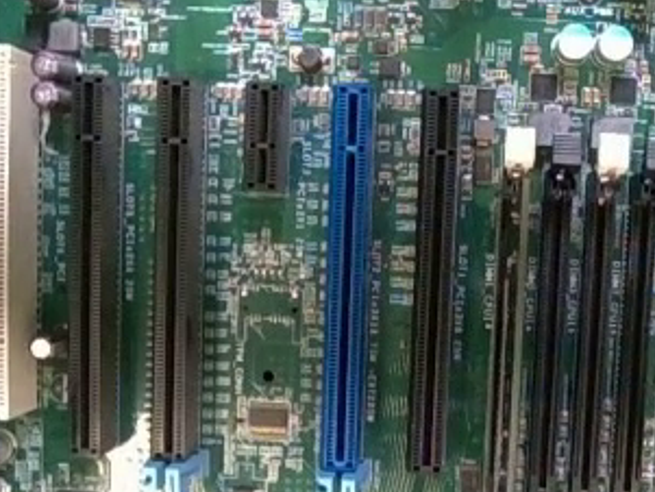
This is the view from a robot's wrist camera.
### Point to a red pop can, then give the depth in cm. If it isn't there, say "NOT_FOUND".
NOT_FOUND

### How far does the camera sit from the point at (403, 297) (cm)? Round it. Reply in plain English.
Seen from the camera, the point at (403, 297) lies at a depth of 21 centimeters.

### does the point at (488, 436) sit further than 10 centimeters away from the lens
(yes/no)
Yes

